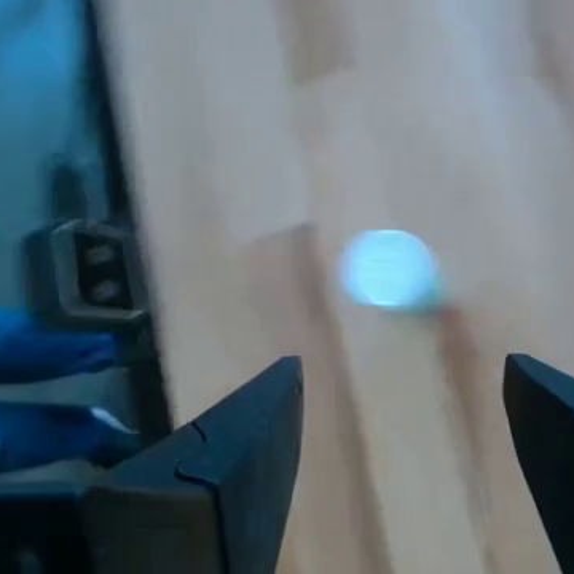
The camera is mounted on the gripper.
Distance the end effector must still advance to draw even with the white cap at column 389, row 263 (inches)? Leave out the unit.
2.9
